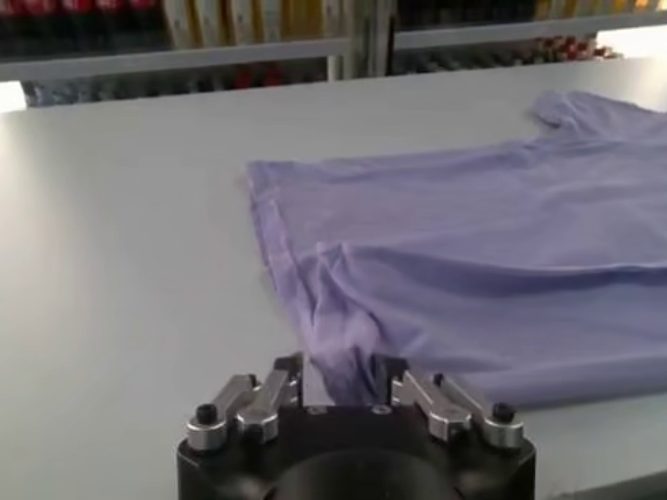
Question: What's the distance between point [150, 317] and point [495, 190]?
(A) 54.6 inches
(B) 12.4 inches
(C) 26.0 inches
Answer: (B)

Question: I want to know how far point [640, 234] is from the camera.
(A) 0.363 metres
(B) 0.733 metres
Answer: (A)

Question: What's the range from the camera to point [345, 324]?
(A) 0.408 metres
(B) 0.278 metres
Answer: (B)

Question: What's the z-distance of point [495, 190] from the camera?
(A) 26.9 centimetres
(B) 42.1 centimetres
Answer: (B)

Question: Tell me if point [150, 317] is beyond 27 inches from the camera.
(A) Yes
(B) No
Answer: (B)

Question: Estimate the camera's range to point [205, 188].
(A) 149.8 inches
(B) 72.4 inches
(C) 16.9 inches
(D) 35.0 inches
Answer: (C)

